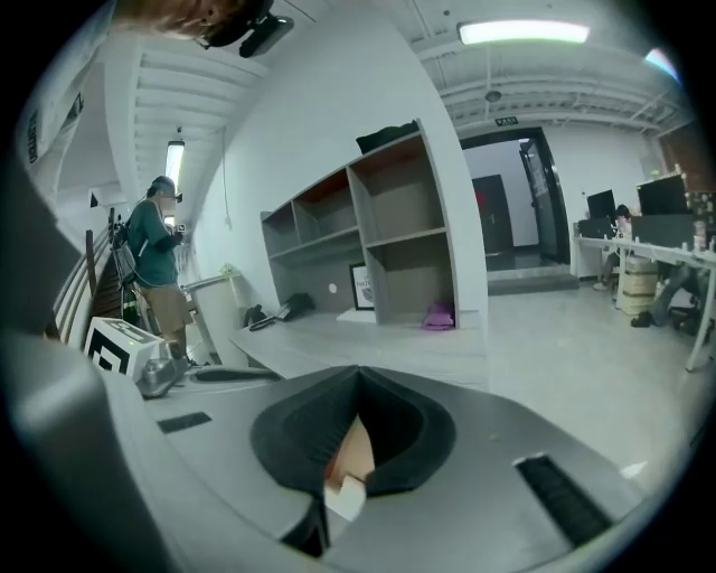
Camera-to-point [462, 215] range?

About 0.454 m.

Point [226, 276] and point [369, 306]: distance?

About 1.085 m.

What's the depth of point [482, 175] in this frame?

About 2.503 m.

